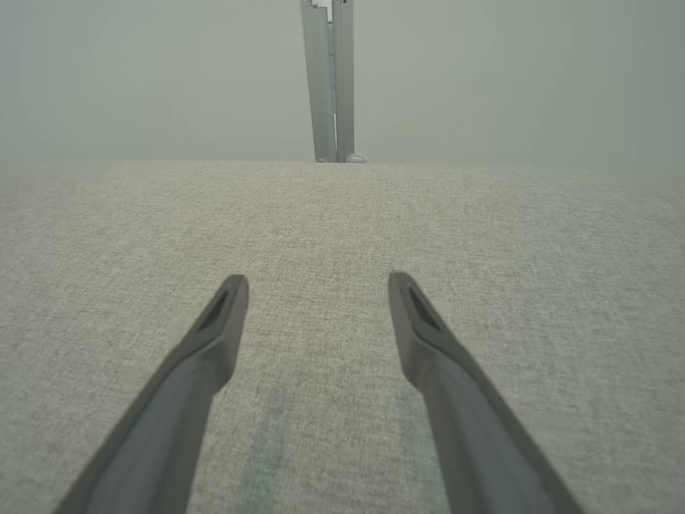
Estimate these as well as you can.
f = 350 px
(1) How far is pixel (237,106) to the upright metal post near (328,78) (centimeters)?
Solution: 16.7
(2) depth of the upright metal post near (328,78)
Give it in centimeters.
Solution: 55.9
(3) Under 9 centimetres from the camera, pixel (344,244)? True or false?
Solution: False
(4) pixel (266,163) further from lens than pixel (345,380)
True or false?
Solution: True
